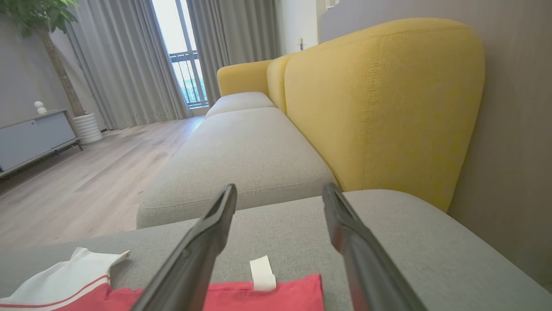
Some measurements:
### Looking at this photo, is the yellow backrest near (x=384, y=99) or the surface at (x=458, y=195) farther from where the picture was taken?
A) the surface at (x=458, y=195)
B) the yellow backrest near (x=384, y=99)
A)

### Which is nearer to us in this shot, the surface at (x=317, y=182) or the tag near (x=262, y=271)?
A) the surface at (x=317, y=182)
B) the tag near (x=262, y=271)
B)

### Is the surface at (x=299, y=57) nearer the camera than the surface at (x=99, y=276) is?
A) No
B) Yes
A)

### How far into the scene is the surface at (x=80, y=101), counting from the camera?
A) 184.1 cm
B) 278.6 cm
B)

